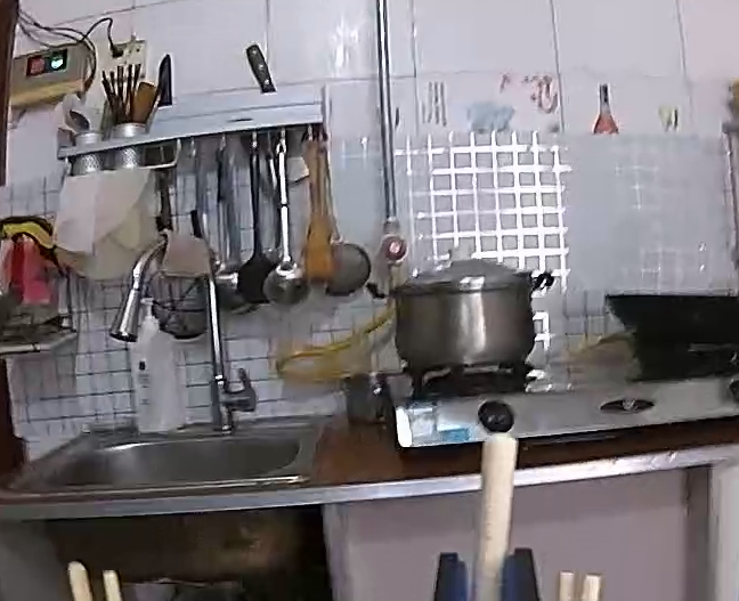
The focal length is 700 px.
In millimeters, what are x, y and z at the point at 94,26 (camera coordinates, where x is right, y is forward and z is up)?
(-672, 1506, 661)

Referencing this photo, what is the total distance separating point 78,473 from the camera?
1.120 meters

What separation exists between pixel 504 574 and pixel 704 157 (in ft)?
5.499

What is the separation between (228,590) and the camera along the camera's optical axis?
1.209 metres

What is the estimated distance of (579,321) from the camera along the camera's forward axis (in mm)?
1533

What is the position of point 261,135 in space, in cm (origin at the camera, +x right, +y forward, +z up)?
(-23.2, 144.9, 35.0)

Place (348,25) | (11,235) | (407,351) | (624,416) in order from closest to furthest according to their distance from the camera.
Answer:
(624,416), (407,351), (11,235), (348,25)

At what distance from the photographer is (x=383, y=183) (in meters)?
1.518

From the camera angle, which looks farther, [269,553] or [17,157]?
[17,157]

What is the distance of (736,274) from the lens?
154.4 cm

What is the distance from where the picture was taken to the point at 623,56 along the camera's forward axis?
153.5 centimetres

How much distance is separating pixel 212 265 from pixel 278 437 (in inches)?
14.04

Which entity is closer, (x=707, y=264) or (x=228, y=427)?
(x=228, y=427)

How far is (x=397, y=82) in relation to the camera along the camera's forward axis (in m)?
1.522

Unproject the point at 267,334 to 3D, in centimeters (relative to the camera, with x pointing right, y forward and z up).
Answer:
(-21.6, 147.6, -6.9)

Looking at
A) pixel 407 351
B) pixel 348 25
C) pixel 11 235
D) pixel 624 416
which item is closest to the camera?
pixel 624 416

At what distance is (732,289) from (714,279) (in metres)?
0.057

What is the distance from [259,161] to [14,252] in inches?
24.27

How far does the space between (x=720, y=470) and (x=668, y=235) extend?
0.743m

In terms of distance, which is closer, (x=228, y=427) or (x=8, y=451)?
(x=228, y=427)

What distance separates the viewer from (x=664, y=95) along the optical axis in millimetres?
1537

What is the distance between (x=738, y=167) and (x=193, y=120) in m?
1.275

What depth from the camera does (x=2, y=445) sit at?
1538 mm
